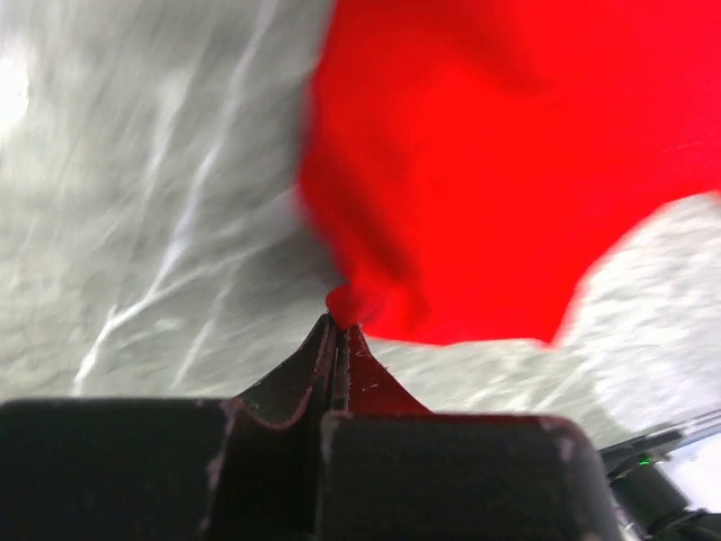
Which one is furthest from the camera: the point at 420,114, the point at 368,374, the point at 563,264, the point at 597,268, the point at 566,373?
the point at 566,373

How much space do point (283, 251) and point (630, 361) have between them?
30.1cm

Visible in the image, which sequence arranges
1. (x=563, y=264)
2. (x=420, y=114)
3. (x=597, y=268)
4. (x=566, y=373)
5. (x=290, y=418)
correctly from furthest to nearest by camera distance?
(x=566, y=373), (x=597, y=268), (x=563, y=264), (x=420, y=114), (x=290, y=418)

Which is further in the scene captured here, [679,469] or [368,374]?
[679,469]

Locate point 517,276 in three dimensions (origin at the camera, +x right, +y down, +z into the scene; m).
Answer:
(0.069, 0.001, 0.193)

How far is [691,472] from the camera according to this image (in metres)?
0.700

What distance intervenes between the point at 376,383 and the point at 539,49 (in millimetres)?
106

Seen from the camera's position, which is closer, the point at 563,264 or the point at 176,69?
the point at 176,69

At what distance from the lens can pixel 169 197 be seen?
117mm

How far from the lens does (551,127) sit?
148 millimetres

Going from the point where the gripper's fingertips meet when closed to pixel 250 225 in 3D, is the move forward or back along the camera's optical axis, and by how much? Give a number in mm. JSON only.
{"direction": "back", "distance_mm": 18}

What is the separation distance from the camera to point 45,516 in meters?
0.029

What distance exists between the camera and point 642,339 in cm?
31.1

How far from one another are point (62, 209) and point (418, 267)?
112mm

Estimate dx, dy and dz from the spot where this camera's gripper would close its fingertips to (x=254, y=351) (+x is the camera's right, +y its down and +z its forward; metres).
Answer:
(-0.033, 0.011, 0.016)

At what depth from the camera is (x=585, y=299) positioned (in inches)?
9.45

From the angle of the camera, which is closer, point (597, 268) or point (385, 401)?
point (385, 401)

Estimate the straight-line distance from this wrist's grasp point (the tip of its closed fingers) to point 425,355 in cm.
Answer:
7.6

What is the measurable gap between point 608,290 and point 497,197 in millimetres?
128

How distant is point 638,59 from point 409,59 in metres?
0.082

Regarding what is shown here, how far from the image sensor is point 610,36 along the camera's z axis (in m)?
0.132

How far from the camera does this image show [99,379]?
0.475ft

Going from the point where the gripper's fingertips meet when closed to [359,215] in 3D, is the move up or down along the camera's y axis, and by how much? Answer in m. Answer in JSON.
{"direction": "up", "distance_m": 0.036}

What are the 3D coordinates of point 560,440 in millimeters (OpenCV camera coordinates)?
(15, 12, 32)

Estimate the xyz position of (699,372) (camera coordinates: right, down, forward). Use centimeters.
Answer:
(32.8, 9.5, 42.0)

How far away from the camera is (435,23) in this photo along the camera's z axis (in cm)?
11.3

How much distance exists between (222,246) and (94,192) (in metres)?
0.036
